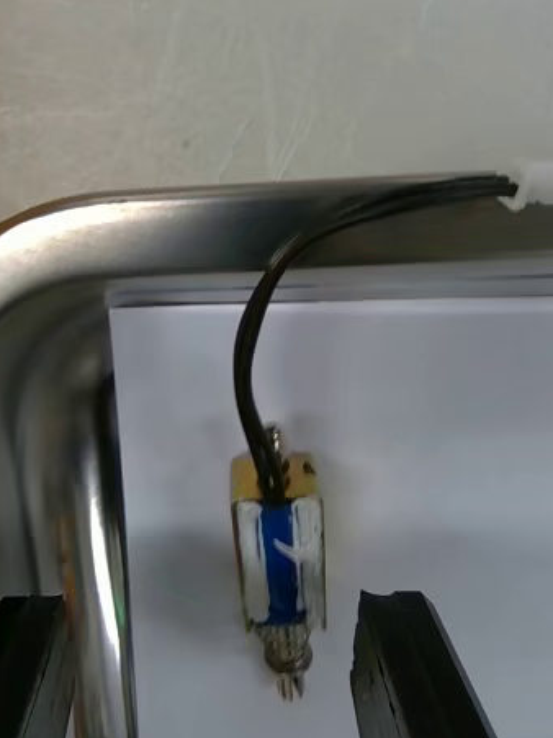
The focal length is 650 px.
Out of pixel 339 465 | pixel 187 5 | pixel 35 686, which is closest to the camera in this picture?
pixel 35 686

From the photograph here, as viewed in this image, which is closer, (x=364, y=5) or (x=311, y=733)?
(x=364, y=5)

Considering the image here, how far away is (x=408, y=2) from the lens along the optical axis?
11.0 centimetres

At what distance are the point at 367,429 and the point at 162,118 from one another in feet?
0.229

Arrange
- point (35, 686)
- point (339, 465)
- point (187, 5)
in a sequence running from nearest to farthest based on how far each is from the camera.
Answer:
point (35, 686), point (187, 5), point (339, 465)

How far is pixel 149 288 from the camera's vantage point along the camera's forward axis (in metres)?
0.098

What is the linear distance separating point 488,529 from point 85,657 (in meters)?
0.086

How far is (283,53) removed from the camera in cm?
11.1

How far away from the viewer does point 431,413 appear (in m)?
0.127

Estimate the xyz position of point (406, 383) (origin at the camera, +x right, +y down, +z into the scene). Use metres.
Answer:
(0.024, 0.002, 0.125)

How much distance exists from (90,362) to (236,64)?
60mm

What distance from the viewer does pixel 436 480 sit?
0.130m

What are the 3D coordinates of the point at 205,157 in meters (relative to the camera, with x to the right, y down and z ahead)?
(-0.013, -0.039, 0.115)

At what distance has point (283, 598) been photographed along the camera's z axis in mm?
118

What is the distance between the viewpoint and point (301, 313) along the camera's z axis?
0.120m

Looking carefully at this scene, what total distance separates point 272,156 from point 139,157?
0.024 metres

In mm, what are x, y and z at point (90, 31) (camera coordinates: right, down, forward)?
(-33, -61, 108)

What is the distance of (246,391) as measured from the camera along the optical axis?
0.100 metres

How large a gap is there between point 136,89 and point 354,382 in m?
0.068

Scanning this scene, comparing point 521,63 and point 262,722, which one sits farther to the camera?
point 262,722

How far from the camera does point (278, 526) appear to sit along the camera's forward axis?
0.112 metres

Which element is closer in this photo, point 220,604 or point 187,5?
point 187,5

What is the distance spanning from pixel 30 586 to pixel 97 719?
0.041m
